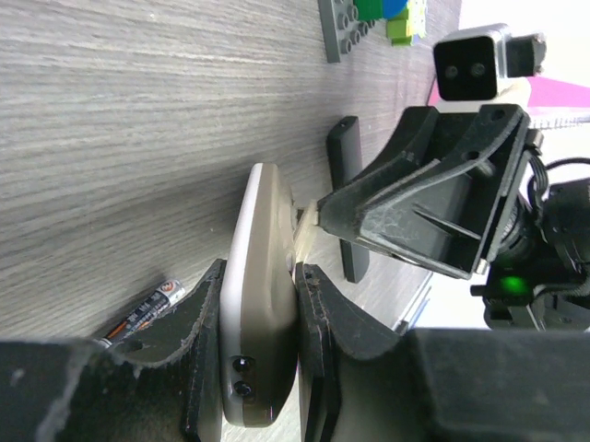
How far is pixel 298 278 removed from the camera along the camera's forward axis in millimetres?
124

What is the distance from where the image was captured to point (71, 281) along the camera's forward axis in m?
0.14

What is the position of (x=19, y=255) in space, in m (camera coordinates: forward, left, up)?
(0.118, 0.085, -0.011)

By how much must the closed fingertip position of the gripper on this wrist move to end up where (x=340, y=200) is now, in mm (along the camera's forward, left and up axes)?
(61, -34, 30)

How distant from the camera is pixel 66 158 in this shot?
0.415 ft

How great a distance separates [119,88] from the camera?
0.458ft

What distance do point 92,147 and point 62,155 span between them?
0.037 ft

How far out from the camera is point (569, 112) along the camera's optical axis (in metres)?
0.49

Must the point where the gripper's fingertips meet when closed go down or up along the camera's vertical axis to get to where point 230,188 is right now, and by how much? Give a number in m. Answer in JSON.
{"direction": "up", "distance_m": 0.036}

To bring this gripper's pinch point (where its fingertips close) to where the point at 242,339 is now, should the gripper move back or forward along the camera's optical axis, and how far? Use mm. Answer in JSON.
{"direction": "back", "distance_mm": 50}

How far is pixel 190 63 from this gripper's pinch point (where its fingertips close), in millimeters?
94

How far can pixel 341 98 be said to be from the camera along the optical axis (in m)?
0.30

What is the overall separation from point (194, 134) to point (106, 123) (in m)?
0.04

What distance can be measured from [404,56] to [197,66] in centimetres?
31.2

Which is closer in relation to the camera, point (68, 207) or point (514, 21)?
point (68, 207)

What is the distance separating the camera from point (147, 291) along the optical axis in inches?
6.57

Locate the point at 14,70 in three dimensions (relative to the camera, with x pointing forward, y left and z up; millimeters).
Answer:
(109, 81, 43)

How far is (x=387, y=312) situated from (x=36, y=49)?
50.3cm

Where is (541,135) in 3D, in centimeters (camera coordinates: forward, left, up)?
(23.0, -13.9, 4.8)

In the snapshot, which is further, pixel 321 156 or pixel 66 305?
pixel 321 156

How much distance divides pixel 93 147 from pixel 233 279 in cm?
7.3

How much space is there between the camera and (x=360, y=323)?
0.09 m

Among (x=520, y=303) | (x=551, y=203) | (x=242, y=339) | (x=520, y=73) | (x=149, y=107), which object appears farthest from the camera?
(x=520, y=303)

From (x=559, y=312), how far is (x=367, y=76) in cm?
23.9

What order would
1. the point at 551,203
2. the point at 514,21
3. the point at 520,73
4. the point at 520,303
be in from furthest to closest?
the point at 514,21 > the point at 520,303 > the point at 551,203 > the point at 520,73

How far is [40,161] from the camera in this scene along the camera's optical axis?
0.12m

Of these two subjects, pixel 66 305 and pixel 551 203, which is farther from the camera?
pixel 551 203
